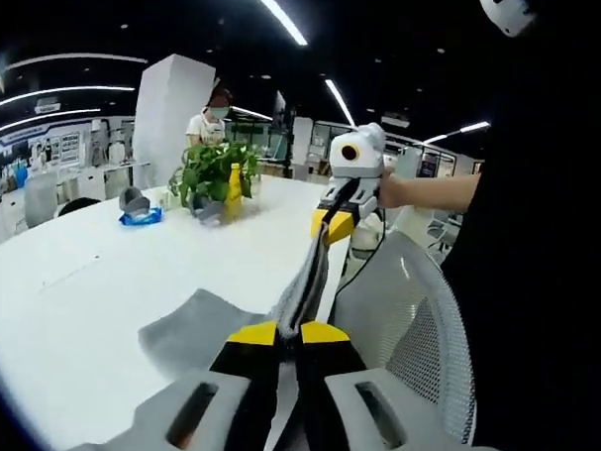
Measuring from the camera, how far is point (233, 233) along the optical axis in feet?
2.18

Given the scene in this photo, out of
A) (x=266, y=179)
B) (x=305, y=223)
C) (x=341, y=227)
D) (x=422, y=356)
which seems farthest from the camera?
(x=266, y=179)

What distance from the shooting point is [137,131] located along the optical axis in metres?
2.65

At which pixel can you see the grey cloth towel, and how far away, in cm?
(199, 331), 27.8 cm

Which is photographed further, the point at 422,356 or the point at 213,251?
the point at 213,251

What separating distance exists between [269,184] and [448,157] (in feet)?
20.06

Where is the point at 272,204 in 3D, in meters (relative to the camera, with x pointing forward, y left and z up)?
(1.043, 0.139, 0.104)

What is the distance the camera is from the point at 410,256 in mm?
305

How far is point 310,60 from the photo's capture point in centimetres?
285.5

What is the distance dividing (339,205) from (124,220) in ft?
2.46

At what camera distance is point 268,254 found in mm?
578

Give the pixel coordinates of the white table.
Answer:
(75, 281)

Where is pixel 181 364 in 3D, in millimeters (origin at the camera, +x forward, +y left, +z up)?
(210, 165, -195)

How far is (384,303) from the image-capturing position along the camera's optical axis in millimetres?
313

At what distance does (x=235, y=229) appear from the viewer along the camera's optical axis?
0.70m

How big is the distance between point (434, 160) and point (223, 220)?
6.50 metres

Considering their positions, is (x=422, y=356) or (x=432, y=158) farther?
(x=432, y=158)

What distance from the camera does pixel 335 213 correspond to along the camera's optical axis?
0.27m

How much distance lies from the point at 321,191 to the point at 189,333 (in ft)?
4.61
